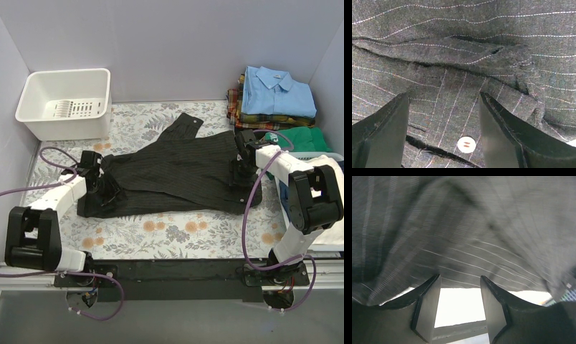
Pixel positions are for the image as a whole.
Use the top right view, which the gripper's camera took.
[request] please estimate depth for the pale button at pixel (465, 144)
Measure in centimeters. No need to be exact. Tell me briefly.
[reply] In camera coordinates, the pale button at pixel (465, 144) has a depth of 16cm.
